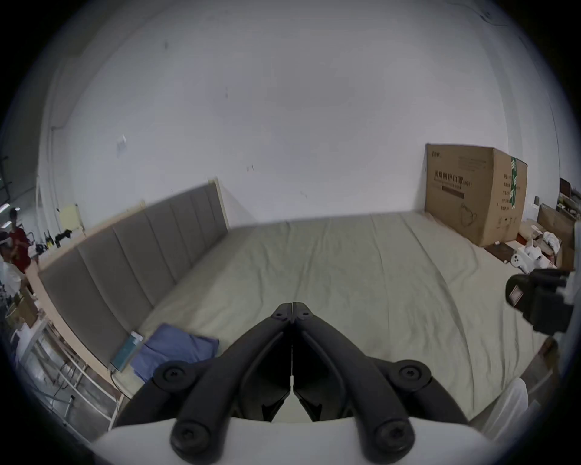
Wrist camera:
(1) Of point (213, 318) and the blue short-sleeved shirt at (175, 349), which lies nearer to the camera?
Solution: The blue short-sleeved shirt at (175, 349).
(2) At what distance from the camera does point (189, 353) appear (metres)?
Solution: 0.30 metres.
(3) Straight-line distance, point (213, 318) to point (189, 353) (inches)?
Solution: 6 inches.
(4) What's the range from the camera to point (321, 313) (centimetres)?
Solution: 43 centimetres.
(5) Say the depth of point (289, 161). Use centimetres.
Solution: 103 centimetres.
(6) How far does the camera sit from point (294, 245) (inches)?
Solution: 32 inches.
